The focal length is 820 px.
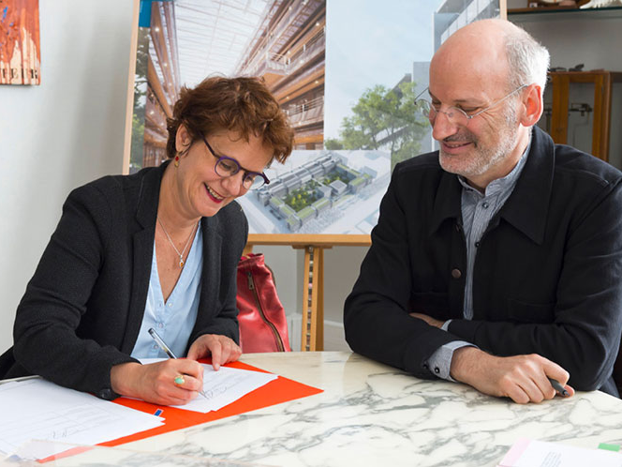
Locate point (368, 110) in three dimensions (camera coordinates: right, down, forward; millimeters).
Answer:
(207, -443, 2951)

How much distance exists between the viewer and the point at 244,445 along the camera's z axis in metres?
1.18

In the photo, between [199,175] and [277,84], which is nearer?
[199,175]

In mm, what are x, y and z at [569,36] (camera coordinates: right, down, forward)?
(1134, -867, 3638)

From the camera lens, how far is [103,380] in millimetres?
1372

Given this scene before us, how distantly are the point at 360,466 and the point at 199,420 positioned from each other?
29 cm

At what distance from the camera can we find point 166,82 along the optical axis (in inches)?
119

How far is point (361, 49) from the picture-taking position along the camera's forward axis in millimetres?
2968

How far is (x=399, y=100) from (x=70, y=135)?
51.8 inches

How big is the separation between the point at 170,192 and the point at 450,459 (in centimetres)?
91

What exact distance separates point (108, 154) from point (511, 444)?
2578 mm

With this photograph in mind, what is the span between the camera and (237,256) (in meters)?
1.89

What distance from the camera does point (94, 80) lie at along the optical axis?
10.9 feet

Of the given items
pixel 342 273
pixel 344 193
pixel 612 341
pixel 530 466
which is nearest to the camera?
pixel 530 466

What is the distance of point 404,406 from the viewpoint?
54.3 inches

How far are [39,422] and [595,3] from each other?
117 inches

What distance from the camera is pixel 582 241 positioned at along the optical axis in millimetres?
1646

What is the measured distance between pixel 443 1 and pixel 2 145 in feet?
5.55

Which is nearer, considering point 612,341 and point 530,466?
point 530,466

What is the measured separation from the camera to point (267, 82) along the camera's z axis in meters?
3.00

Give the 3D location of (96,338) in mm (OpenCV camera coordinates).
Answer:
(-448, 218, 1690)

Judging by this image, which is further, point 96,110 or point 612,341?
point 96,110

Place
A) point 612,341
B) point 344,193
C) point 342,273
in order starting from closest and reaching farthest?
point 612,341 < point 344,193 < point 342,273
